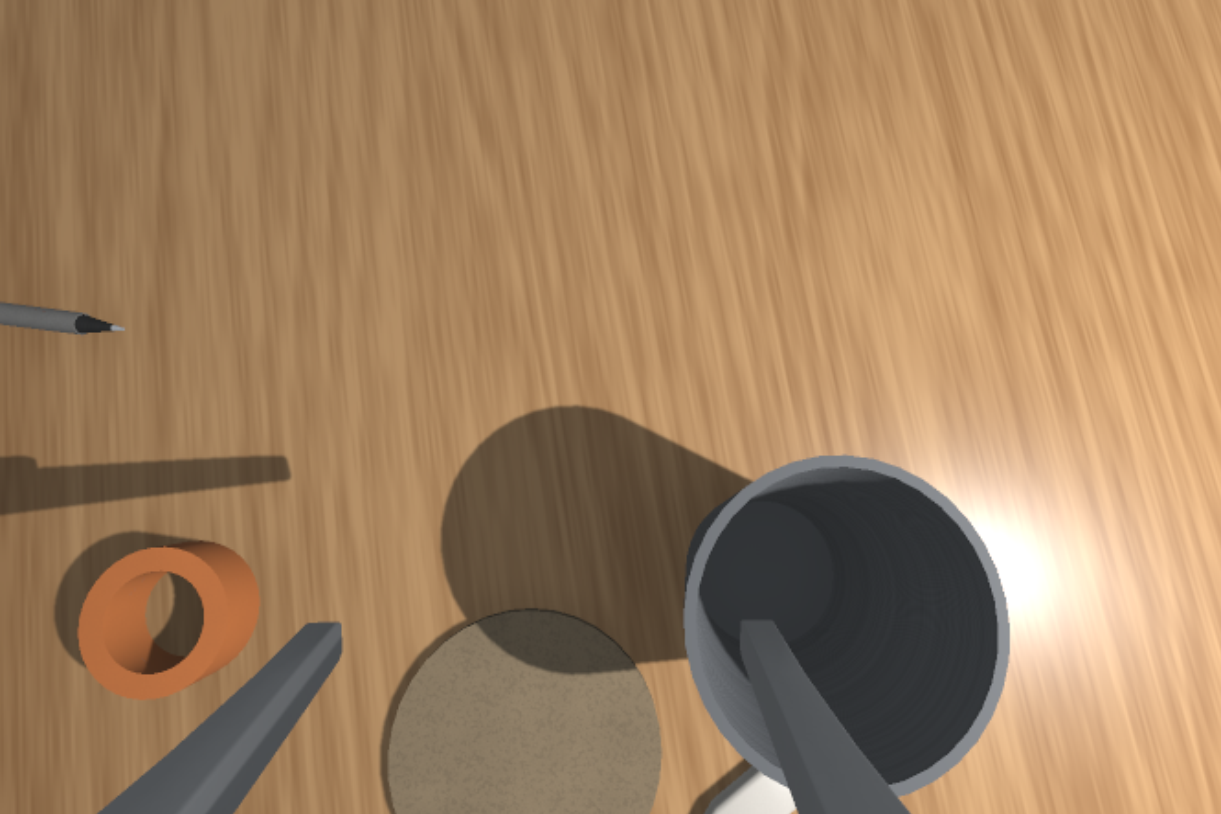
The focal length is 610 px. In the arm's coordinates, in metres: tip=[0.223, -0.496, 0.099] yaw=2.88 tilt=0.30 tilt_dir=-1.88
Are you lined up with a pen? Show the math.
Pen: pixel (30, 316)
Where the gripper would land: (571, 544)
Error right in the picture ≈ -0.199 m
Error up in the picture ≈ 0.083 m
Picture right, in the arm's axes = (cos(yaw), sin(yaw)) = (cos(2.88), sin(2.88)) = (-0.966, 0.259)
Picture up, in the arm's axes = (-sin(yaw), cos(yaw)) = (-0.259, -0.966)
Move = error right × picture right + error up × picture up = -0.199 × (-0.966, 0.259) + 0.083 × (-0.259, -0.966) = (0.171, -0.132) m
New position = tip + move = (0.223, -0.496) + (0.171, -0.132) = (0.394, -0.628) m
Distance to move = √(0.171² + (-0.132)²) = 0.216 m
Lined up (within 0.02 m)? 0.216 ≥ 0.02, so no
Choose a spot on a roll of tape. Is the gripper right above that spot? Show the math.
Roll of tape: pixel (129, 638)
Where the gripper would land: (571, 544)
Error right in the picture ≈ -0.150 m
Error up in the picture ≈ -0.029 m
Picture right, in the arm's axes = (cos(yaw), sin(yaw)) = (cos(2.88), sin(2.88)) = (-0.966, 0.259)
Picture up, in the arm's axes = (-sin(yaw), cos(yaw)) = (-0.259, -0.966)
Move = error right × picture right + error up × picture up = -0.150 × (-0.966, 0.259) + (-0.029) × (-0.259, -0.966) = (0.152, -0.011) m
New position = tip + move = (0.223, -0.496) + (0.152, -0.011) = (0.375, -0.507) m
Distance to move = √(0.152² + (-0.011)²) = 0.152 m
Lined up (within 0.02 m)? 0.152 ≥ 0.02, so no
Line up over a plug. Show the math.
Plug: pixel (748, 811)
Where the gripper would land: (571, 544)
Error right in the picture ≈ 0.061 m
Error up in the picture ≈ -0.087 m
Picture right, in the arm's axes = (cos(yaw), sin(yaw)) = (cos(2.88), sin(2.88)) = (-0.966, 0.259)
Picture up, in the arm's axes = (-sin(yaw), cos(yaw)) = (-0.259, -0.966)
Move = error right × picture right + error up × picture up = 0.061 × (-0.966, 0.259) + (-0.087) × (-0.259, -0.966) = (-0.036, 0.100) m
New position = tip + move = (0.223, -0.496) + (-0.036, 0.100) = (0.187, -0.396) m
Distance to move = √((-0.036)² + 0.100²) = 0.106 m
Already lined up (within 0.02 m)? 0.106 ≥ 0.02, so no
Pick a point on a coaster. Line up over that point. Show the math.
Coaster: pixel (526, 746)
Where the gripper would land: (571, 544)
Error right in the picture ≈ -0.015 m
Error up in the picture ≈ -0.067 m
Picture right, in the arm's axes = (cos(yaw), sin(yaw)) = (cos(2.88), sin(2.88)) = (-0.966, 0.259)
Picture up, in the arm's axes = (-sin(yaw), cos(yaw)) = (-0.259, -0.966)
Move = error right × picture right + error up × picture up = -0.015 × (-0.966, 0.259) + (-0.067) × (-0.259, -0.966) = (0.032, 0.061) m
New position = tip + move = (0.223, -0.496) + (0.032, 0.061) = (0.255, -0.435) m
Distance to move = √(0.032² + 0.061²) = 0.069 m
Already lined up (within 0.02 m)? 0.069 ≥ 0.02, so no
